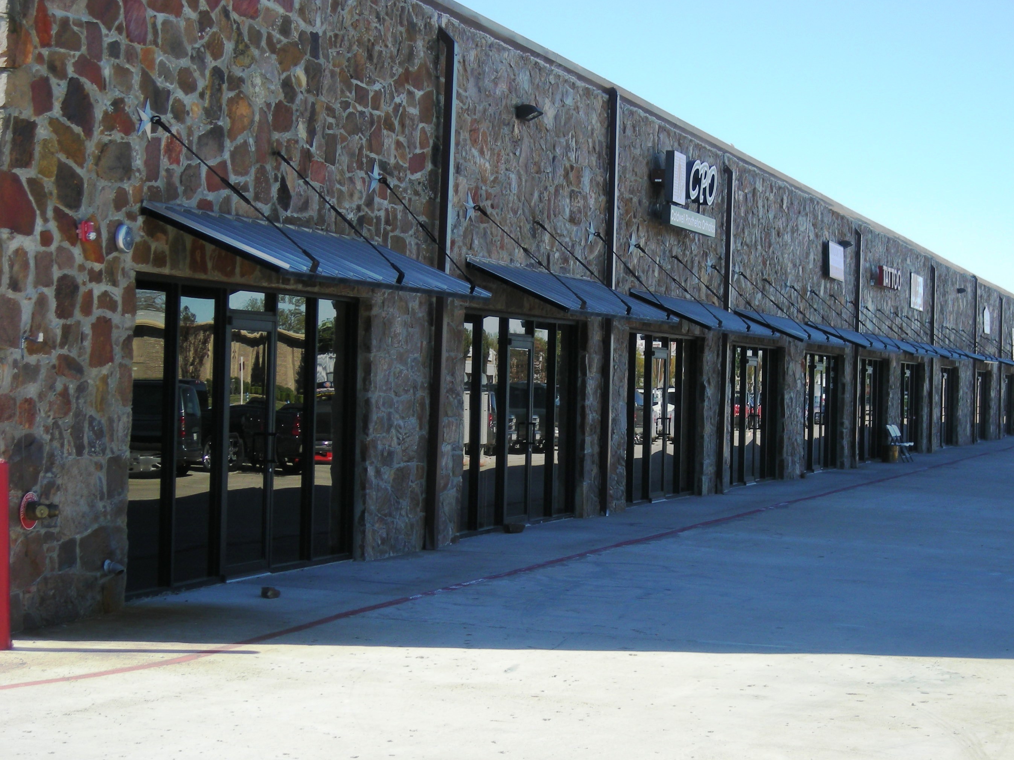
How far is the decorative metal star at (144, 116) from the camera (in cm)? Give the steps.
Endpoints: (147, 100), (144, 134)
Actual span ≈ 24.8 cm
Apparent span = √((147 − 144)² + (134 − 100)²) = 34 px
Focal length ≈ 2270 px
Distance from the camera = focal length × actual span ÷ apparent span = 2270 × 24.8 ÷ 34 = 1655.8 cm
